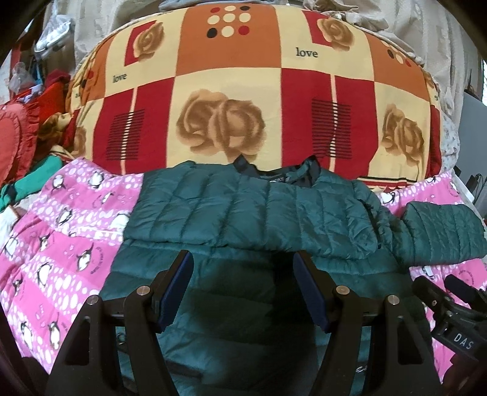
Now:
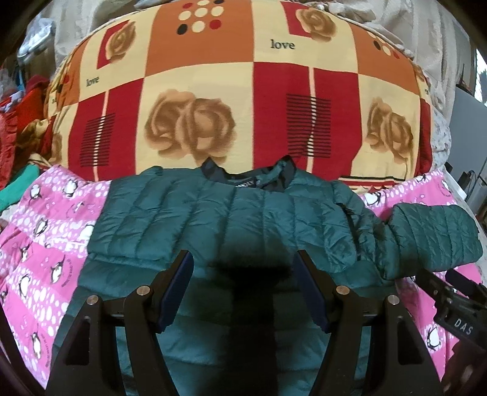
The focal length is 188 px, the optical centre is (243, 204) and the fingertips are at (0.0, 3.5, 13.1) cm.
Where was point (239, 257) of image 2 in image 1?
[280, 240]
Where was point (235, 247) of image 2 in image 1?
[276, 232]
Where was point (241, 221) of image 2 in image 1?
[279, 210]
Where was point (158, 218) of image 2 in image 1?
[200, 206]
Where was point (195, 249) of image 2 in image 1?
[241, 233]
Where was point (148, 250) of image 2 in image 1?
[194, 234]
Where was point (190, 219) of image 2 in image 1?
[232, 207]
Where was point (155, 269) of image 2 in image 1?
[199, 253]
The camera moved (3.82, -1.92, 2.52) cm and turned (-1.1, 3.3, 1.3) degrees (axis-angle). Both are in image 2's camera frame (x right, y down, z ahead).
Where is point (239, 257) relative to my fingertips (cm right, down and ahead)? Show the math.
Match in image 1: (280, 240)
Lens distortion: small
Corrected for the turn = (280, 240) rotated by (1.1, -3.3, -1.3) degrees = (270, 235)
Disparity in x = 270 - 239 = 31 px
Pixels from centre = 270 - 243 = 27 px
Depth = (focal length · move right - pixels from centre · move ahead) / disparity = (188 · 3.82 - 27 · 2.52) / 31 = (718.16 - 68.04) / 31 = 650.12 / 31 = 21.0 cm
Right of the camera ≈ -0.6 cm
Down from the camera ≈ 6.1 cm
Offset = (right, down, depth) - fingertips = (-0.6, 6.1, 21.0) - (0.0, 3.5, 13.1) = (-0.6, 2.6, 7.9) cm
Would the fingertips close on that exact spot? no
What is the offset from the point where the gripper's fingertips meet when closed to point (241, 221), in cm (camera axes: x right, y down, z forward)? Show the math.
Match in image 1: (279, 210)
Lens distortion: small
Corrected for the turn = (279, 210) rotated by (1.1, -3.3, -1.3) degrees = (268, 206)
Disparity in x = 268 - 241 = 27 px
Pixels from centre = 268 - 243 = 25 px
Depth = (focal length · move right - pixels from centre · move ahead) / disparity = (188 · 3.82 - 25 · 2.52) / 27 = (718.16 - 63) / 27 = 655.16 / 27 = 24.3 cm
Right of the camera = (x - centre x) · depth / focal length = (241 - 243) · 24.3 / 188 = -0.3 cm
Down from the camera = (y - centre y) · depth / focal length = (221 - 204) · 24.3 / 188 = 2.2 cm
Offset = (right, down, depth) - fingertips = (-0.3, 2.2, 24.3) - (0.0, 3.5, 13.1) = (-0.3, -1.3, 11.2) cm
Would the fingertips close on that exact spot? no
